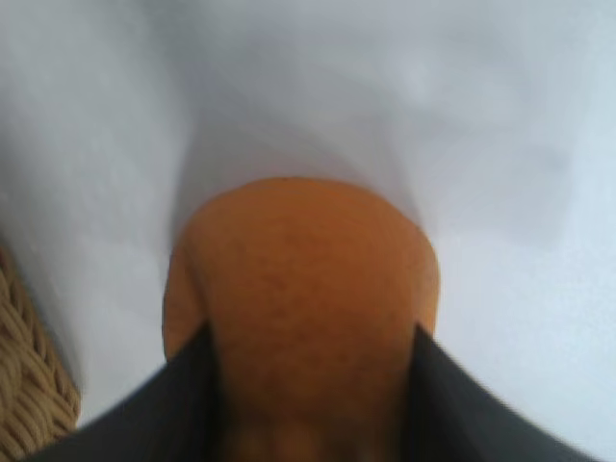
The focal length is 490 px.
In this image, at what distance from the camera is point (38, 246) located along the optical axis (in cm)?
14.7

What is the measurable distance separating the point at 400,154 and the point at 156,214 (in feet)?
0.225

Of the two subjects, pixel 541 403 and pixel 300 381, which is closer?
pixel 300 381

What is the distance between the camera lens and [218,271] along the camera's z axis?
0.106 m

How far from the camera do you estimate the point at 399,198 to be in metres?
0.125

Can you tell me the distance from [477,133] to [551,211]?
0.028m

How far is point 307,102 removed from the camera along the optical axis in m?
0.117

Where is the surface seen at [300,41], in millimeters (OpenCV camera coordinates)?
(-5, -41, 110)

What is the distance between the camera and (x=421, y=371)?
93 mm

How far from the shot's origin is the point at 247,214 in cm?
11.1

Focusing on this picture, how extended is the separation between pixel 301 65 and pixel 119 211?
6.6cm

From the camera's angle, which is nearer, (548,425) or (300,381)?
(300,381)

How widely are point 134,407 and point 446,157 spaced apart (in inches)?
3.35

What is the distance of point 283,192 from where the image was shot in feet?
0.374

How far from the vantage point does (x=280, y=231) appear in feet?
0.346

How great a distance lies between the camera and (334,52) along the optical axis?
0.110m

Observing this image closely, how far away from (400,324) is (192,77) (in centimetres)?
7.3

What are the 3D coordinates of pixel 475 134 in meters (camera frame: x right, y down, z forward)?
(0.036, -0.021, 0.115)

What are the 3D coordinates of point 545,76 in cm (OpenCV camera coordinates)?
(4.7, -3.2, 10.7)

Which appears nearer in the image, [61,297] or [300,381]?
[300,381]

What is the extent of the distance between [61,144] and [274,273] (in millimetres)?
72
